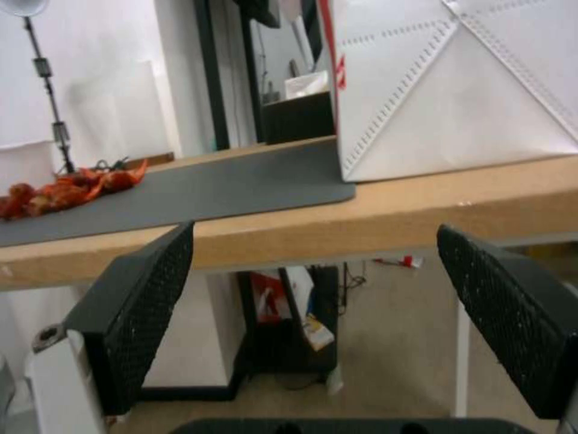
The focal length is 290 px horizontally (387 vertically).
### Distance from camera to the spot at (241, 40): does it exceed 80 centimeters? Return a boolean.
true

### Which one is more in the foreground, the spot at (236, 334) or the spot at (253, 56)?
Pretty sure it's the spot at (236, 334).

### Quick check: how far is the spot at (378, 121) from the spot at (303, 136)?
It comes to 48.0 centimeters.

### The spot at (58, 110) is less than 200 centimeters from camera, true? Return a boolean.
true

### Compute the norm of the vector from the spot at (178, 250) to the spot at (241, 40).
I'd say 144.2 centimeters.

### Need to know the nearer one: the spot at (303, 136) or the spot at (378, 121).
Looks like the spot at (378, 121).

